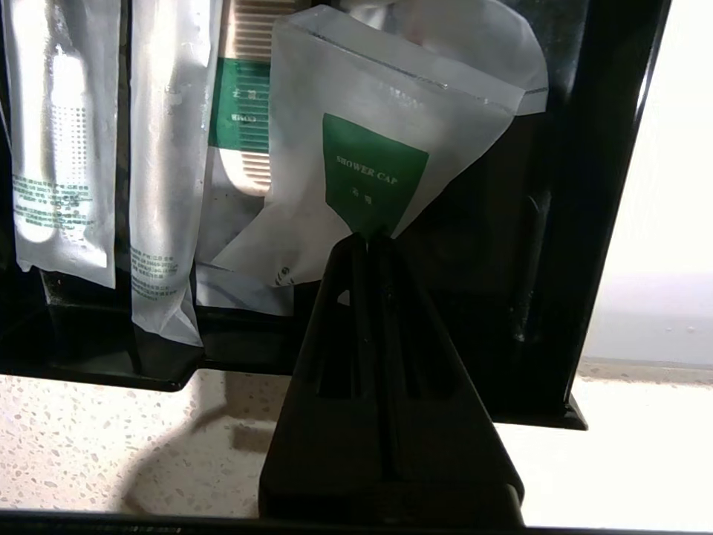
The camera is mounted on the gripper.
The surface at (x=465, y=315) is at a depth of 18.1 cm.
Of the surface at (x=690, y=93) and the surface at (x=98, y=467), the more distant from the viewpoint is the surface at (x=98, y=467).
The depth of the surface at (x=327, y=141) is 14.0 cm.
